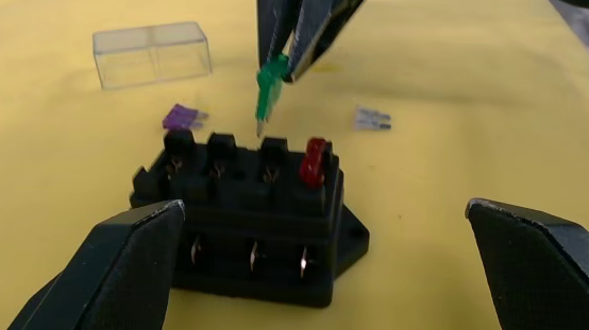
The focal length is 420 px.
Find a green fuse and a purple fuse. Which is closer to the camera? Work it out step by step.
Green fuse: at (267, 94), depth: about 11.6 cm
Purple fuse: at (184, 118), depth: about 21.1 cm
Depths: 11.6 < 21.1
Closer to the camera: green fuse
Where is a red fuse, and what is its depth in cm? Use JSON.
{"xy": [315, 160], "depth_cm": 12.5}
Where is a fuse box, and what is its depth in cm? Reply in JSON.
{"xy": [248, 221], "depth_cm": 12.2}
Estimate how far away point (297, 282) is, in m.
0.123
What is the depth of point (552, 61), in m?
0.260
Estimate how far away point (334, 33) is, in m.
0.121
